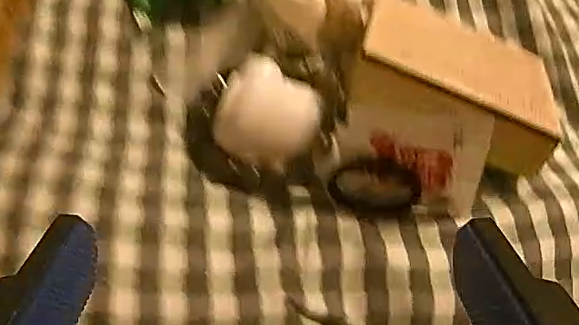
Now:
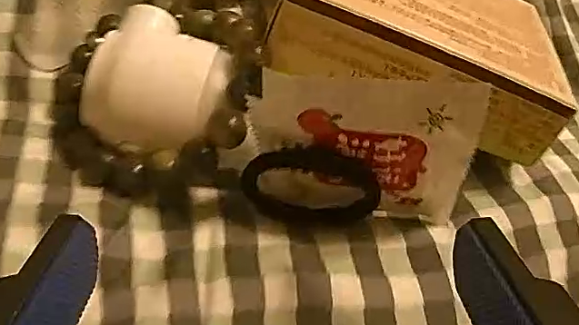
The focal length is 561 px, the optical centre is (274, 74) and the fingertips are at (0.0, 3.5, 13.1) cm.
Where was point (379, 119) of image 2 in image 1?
[422, 139]
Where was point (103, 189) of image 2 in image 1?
[227, 186]
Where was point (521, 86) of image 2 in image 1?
[521, 120]
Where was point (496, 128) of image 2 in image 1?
[502, 148]
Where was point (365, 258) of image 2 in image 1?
[410, 236]
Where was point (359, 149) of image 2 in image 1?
[408, 161]
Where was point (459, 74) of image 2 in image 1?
[477, 111]
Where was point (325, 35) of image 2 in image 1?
[386, 82]
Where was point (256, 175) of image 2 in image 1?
[337, 178]
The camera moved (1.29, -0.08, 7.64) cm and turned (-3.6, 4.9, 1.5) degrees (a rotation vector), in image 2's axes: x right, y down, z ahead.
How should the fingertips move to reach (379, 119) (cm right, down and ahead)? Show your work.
In image 1: (422, 139)
Lens distortion: too large to triangulate
Depth by eye ≈ 15.0 cm
Right of the camera = (x - centre x) · depth / focal length = (379 - 274) · 15.0 / 561 = 2.8 cm
Down from the camera = (y - centre y) · depth / focal length = (119 - 74) · 15.0 / 561 = 1.2 cm
Offset = (right, down, depth) - fingertips = (2.8, 1.2, 15.0) - (0.0, 3.5, 13.1) = (2.8, -2.3, 1.9) cm
If I closed now, would that point be between the fingertips? no
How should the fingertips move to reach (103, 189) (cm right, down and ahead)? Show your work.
In image 1: (227, 186)
Lens distortion: too large to triangulate
Depth by eye ≈ 16.3 cm
Right of the camera ≈ -5.2 cm
Down from the camera ≈ 3.5 cm
Offset = (right, down, depth) - fingertips = (-5.2, 3.5, 16.3) - (0.0, 3.5, 13.1) = (-5.2, 0.0, 3.2) cm
If I closed now, would that point be between the fingertips? no
